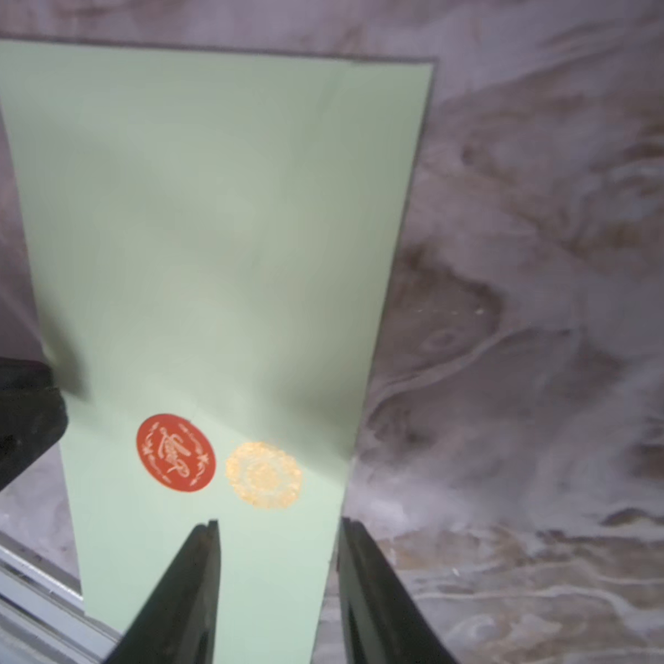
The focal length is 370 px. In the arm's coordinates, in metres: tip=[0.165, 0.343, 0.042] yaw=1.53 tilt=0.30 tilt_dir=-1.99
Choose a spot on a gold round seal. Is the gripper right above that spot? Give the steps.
Gold round seal: pixel (263, 471)
Spot straight below the gripper: (305, 470)
Gap right in the image ≈ -0.014 m
Gap up in the image ≈ -0.004 m
Image right, in the arm's axes = (cos(yaw), sin(yaw)) = (cos(1.53), sin(1.53)) = (0.041, 0.999)
Image up, in the arm's axes = (-sin(yaw), cos(yaw)) = (-0.999, 0.041)
Move = gap right × image right + gap up × image up = -0.014 × (0.041, 0.999) + (-0.004) × (-0.999, 0.041) = (0.003, -0.014) m
New position = tip + move = (0.165, 0.343) + (0.003, -0.014) = (0.168, 0.329) m
Distance to move = √(0.003² + (-0.014)²) = 0.014 m
Lined up (within 0.02 m)? 0.014 < 0.02, so yes
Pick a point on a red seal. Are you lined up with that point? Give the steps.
Red seal: pixel (174, 448)
Spot straight below the gripper: (305, 470)
Gap right in the image ≈ -0.046 m
Gap up in the image ≈ -0.002 m
Image right, in the arm's axes = (cos(yaw), sin(yaw)) = (cos(1.53), sin(1.53)) = (0.041, 0.999)
Image up, in the arm's axes = (-sin(yaw), cos(yaw)) = (-0.999, 0.041)
Move = gap right × image right + gap up × image up = -0.046 × (0.041, 0.999) + (-0.002) × (-0.999, 0.041) = (0.000, -0.046) m
New position = tip + move = (0.165, 0.343) + (0.000, -0.046) = (0.165, 0.297) m
Distance to move = √(0.000² + (-0.046)²) = 0.046 m
Lined up (within 0.02 m)? 0.046 ≥ 0.02, so no
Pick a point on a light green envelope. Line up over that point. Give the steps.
Light green envelope: pixel (215, 174)
Spot straight below the gripper: (305, 470)
Gap right in the image ≈ -0.024 m
Gap up in the image ≈ 0.082 m
Image right, in the arm's axes = (cos(yaw), sin(yaw)) = (cos(1.53), sin(1.53)) = (0.041, 0.999)
Image up, in the arm's axes = (-sin(yaw), cos(yaw)) = (-0.999, 0.041)
Move = gap right × image right + gap up × image up = -0.024 × (0.041, 0.999) + 0.082 × (-0.999, 0.041) = (-0.083, -0.021) m
New position = tip + move = (0.165, 0.343) + (-0.083, -0.021) = (0.082, 0.322) m
Distance to move = √((-0.083)² + (-0.021)²) = 0.086 m
Already lined up (within 0.02 m)? 0.086 ≥ 0.02, so no
